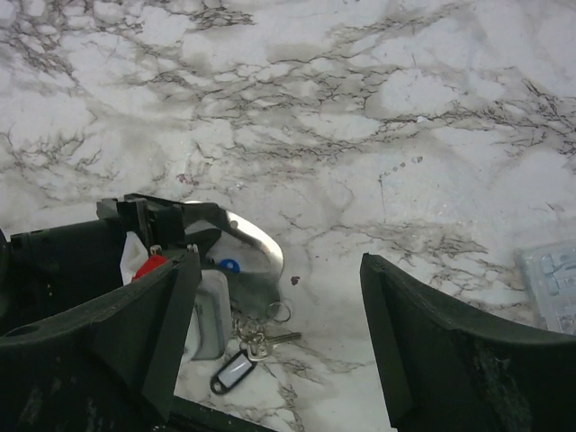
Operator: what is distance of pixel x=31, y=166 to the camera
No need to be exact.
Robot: 15 inches
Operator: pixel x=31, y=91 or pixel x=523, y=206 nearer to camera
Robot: pixel x=523, y=206
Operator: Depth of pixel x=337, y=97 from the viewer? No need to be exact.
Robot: 13 inches
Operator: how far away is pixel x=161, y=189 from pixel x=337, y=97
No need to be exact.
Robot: 8 inches
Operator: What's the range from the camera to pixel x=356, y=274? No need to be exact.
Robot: 13 inches
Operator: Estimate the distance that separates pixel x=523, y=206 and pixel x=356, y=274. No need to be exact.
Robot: 6 inches
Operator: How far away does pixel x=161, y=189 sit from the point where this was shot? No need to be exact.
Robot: 14 inches
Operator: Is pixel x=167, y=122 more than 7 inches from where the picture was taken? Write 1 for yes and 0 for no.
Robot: 1
